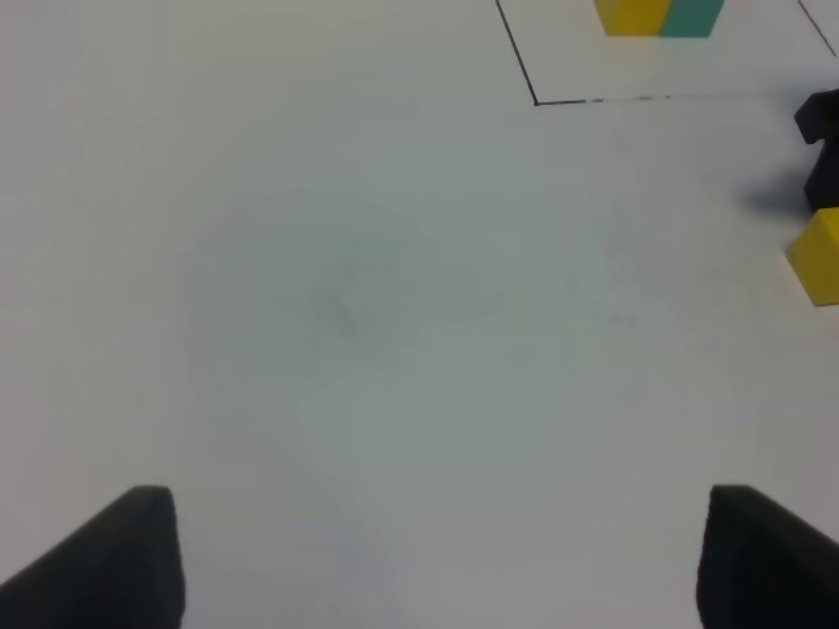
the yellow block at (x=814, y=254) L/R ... Right.
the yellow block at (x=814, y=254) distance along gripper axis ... 31.1cm.
